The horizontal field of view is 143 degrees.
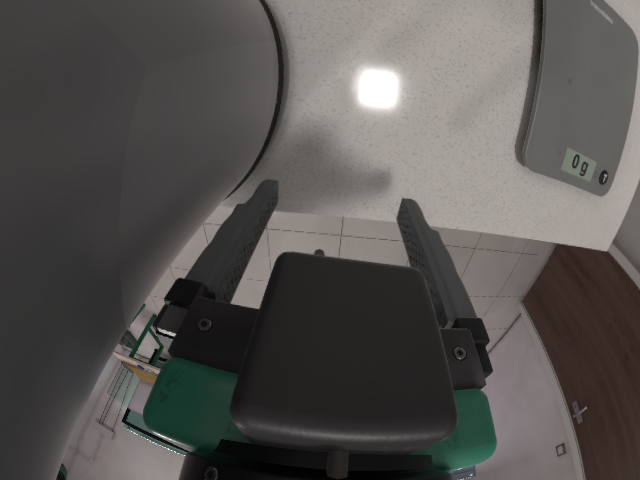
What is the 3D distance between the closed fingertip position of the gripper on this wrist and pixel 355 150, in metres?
0.064

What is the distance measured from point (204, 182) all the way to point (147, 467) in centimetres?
356.7

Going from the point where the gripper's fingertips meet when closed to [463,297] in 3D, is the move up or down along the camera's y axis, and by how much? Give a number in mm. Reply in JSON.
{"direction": "down", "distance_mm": 49}

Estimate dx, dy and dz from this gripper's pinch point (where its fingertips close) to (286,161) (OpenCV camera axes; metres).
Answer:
(-0.042, -0.042, 0.049)

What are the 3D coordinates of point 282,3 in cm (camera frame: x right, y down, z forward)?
(-2.9, -18.2, 13.6)

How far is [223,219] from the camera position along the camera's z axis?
1352 millimetres

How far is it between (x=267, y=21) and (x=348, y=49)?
0.066 metres

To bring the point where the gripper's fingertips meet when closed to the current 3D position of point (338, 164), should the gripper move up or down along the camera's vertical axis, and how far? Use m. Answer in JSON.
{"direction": "up", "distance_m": 0.038}

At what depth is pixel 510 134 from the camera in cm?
17.4

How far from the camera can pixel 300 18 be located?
14.3cm

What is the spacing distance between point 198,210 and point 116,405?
3968 mm

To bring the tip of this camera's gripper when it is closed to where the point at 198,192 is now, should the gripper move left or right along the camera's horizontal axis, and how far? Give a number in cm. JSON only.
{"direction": "left", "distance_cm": 6.1}

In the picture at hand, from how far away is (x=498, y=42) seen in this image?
5.09 inches

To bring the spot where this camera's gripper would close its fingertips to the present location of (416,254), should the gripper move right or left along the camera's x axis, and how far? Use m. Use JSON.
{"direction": "right", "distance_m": 0.036}

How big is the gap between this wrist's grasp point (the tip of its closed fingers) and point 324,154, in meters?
0.063

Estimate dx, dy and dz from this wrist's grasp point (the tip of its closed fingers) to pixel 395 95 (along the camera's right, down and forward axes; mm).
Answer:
(47, -87, 7)

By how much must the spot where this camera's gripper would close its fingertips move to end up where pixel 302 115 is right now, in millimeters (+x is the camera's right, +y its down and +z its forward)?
(-27, -74, 24)

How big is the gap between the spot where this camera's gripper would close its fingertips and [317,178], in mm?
64

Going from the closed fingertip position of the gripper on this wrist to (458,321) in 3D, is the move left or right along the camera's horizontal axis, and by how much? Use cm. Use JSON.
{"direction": "right", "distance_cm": 3.6}

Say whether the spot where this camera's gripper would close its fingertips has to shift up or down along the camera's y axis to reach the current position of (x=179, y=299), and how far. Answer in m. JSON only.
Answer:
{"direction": "down", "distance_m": 0.046}
